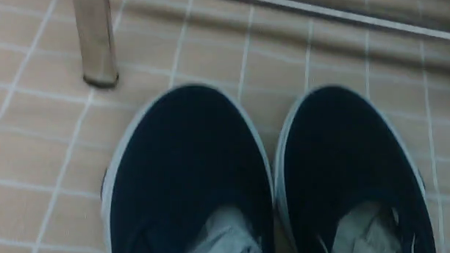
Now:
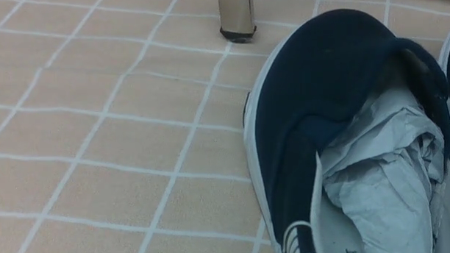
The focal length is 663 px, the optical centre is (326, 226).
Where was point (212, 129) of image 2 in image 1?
[72, 195]
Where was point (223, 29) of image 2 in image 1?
[85, 75]
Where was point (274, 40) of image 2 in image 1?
[135, 91]
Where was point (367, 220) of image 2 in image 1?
out of view
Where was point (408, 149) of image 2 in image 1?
out of view
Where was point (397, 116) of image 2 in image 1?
[227, 234]
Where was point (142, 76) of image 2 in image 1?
[5, 131]
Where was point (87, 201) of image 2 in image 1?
out of view
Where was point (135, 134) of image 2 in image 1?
out of view
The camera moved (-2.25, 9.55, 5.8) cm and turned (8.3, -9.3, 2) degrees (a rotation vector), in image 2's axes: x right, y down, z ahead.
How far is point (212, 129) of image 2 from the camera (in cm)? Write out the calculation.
Same point in image 1: (72, 195)
Lens distortion: small
With the camera's turn undone = (72, 195) rotated by (-8.3, 9.3, -2) degrees = (189, 297)
Parallax in y = 297 − 129 = 168 px
Pixels from centre = 297 − 226 = 71 px
Depth = (focal length × move down − pixels from centre × move ahead) / parallax = (663 × 9.55 − 71 × 5.8) / 168 = (6331.65 − 411.8) / 168 = 5919.85 / 168 = 35.2 cm
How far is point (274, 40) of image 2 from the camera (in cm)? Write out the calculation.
Same point in image 1: (135, 91)
Lens distortion: small
With the camera's turn undone = (135, 91) rotated by (-8.3, 9.3, -2) degrees = (247, 196)
Parallax in y = 196 − 40 = 156 px
Pixels from centre = 196 − 226 = -30 px
Depth = (focal length × move down − pixels from centre × move ahead) / parallax = (663 × 9.55 − (-30) × 5.8) / 156 = (6331.65 − (-174)) / 156 = 6505.65 / 156 = 41.7 cm
